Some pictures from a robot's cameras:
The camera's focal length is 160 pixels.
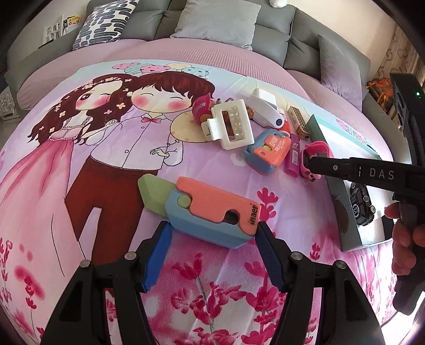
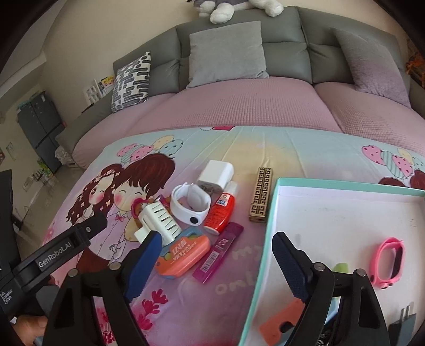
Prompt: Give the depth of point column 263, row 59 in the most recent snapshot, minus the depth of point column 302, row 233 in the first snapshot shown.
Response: 42 cm.

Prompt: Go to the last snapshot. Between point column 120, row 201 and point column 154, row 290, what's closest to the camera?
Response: Point column 154, row 290.

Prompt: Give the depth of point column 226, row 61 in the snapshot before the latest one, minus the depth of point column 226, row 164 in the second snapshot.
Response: 16 cm.

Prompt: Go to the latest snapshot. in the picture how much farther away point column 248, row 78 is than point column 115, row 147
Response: 15 cm.

